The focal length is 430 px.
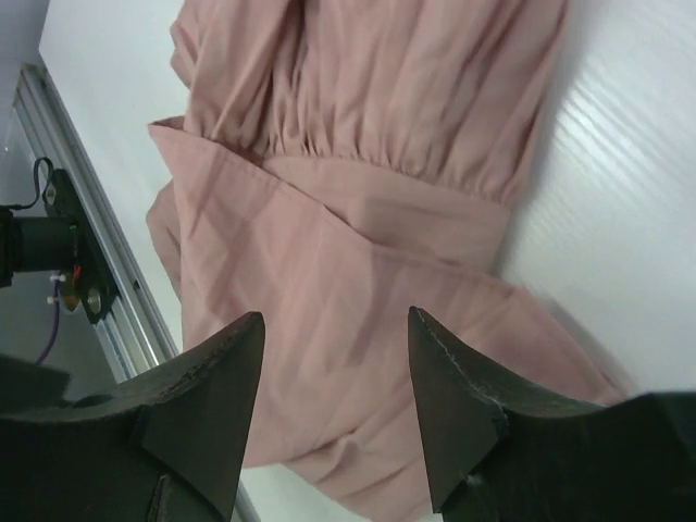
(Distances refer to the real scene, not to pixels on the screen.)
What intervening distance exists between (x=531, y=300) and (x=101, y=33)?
1.649ft

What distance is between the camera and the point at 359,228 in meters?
0.217

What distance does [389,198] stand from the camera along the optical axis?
0.209 m

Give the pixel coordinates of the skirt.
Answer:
(370, 163)

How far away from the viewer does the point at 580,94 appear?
0.599 feet

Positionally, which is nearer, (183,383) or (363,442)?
(183,383)

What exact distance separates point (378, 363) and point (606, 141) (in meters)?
0.146

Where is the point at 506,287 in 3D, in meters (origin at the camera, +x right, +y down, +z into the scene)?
(0.072, 0.011, 0.199)

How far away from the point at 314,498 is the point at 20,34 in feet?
2.189

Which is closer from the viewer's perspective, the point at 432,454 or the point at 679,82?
the point at 432,454

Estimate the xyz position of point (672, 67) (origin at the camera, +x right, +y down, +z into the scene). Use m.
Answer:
(0.124, -0.075, 0.163)

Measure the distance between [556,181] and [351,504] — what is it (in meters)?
0.215

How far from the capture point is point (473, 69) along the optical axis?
0.182 metres

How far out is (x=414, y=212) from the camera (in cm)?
20.6

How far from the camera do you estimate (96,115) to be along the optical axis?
47.4 cm

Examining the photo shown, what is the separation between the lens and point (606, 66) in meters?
0.176

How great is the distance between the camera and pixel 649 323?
6.78 inches

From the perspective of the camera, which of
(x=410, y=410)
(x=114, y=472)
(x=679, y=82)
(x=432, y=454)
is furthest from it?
(x=410, y=410)
